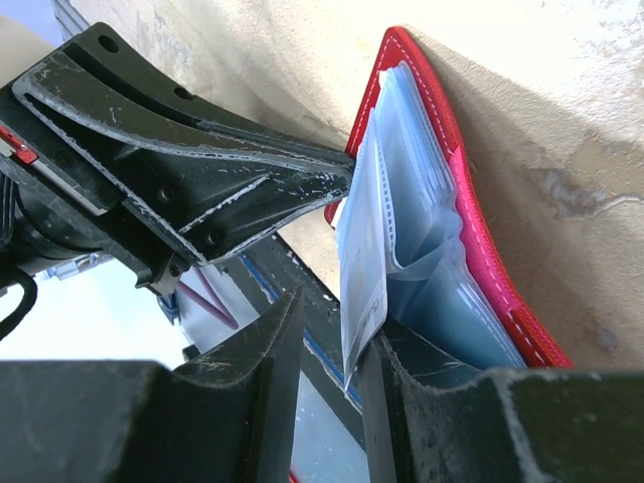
Quick one: the point at (x=421, y=363) nearer the lens than the point at (x=410, y=299)? yes
I'd like the distance from the camera to the point at (x=395, y=112). around 118 millimeters
Checking: how far is the point at (x=421, y=363) from the point at (x=410, y=299)? around 40 millimeters
quick q: the point at (x=496, y=161) under 300 millimeters from the cam? yes
I need the actual distance from the point at (x=244, y=374) to the point at (x=235, y=32), not the on-screen one. around 196 millimeters
closer to camera: the point at (x=235, y=32) or the point at (x=244, y=374)? the point at (x=244, y=374)
